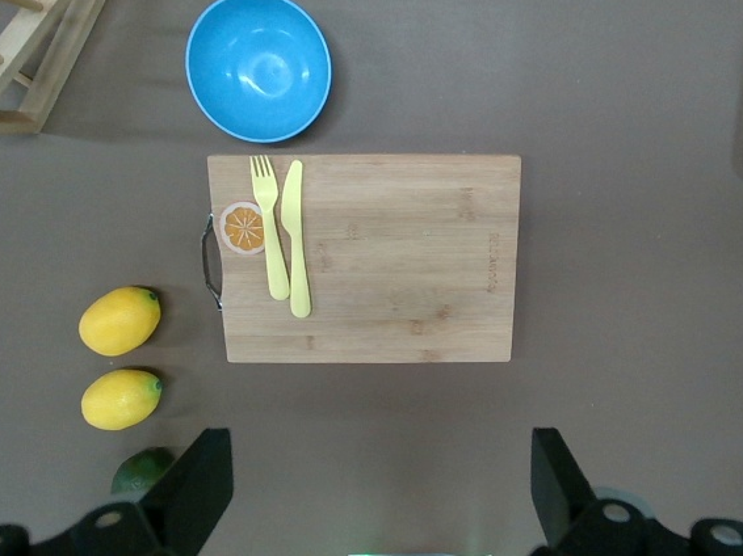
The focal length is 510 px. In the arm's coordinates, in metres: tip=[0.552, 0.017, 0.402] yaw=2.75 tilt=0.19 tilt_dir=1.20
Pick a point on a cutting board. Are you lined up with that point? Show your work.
Cutting board: at (412, 235)
Where the gripper would land: (403, 202)
Offset right in the image ≈ 0.010 m
Offset up in the image ≈ -0.037 m
Image right, in the arm's axes = (cos(yaw), sin(yaw)) = (cos(2.75), sin(2.75)) = (-0.924, 0.382)
Image up, in the arm's axes = (-sin(yaw), cos(yaw)) = (-0.382, -0.924)
Move = offset right × image right + offset up × image up = 0.010 × (-0.924, 0.382) + (-0.037) × (-0.382, -0.924) = (0.005, 0.038) m
Goal = tip + move = (0.552, 0.017) + (0.005, 0.038) = (0.557, 0.055) m
Length of the move = √(0.005² + 0.038²) = 0.038 m
Lined up (within 0.02 m)? 0.038 ≥ 0.02, so no
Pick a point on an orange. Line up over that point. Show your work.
Orange: at (240, 222)
Where the gripper would land: (403, 202)
Offset right in the image ≈ -0.175 m
Offset up in the image ≈ -0.018 m
Image right, in the arm's axes = (cos(yaw), sin(yaw)) = (cos(2.75), sin(2.75)) = (-0.924, 0.382)
Image up, in the arm's axes = (-sin(yaw), cos(yaw)) = (-0.382, -0.924)
Move = offset right × image right + offset up × image up = -0.175 × (-0.924, 0.382) + (-0.018) × (-0.382, -0.924) = (0.169, -0.050) m
Goal = tip + move = (0.552, 0.017) + (0.169, -0.050) = (0.721, -0.033) m
Length of the move = √(0.169² + (-0.050)²) = 0.176 m
Lined up before the move (within 0.02 m)? 0.176 ≥ 0.02, so no
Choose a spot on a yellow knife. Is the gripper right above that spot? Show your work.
Yellow knife: at (293, 189)
Where the gripper would land: (403, 202)
Offset right in the image ≈ -0.116 m
Offset up in the image ≈ 0.016 m
Image right, in the arm's axes = (cos(yaw), sin(yaw)) = (cos(2.75), sin(2.75)) = (-0.924, 0.382)
Image up, in the arm's axes = (-sin(yaw), cos(yaw)) = (-0.382, -0.924)
Move = offset right × image right + offset up × image up = -0.116 × (-0.924, 0.382) + 0.016 × (-0.382, -0.924) = (0.101, -0.059) m
Goal = tip + move = (0.552, 0.017) + (0.101, -0.059) = (0.653, -0.042) m
Length of the move = √(0.101² + (-0.059)²) = 0.117 m
Lined up (within 0.02 m)? 0.117 ≥ 0.02, so no
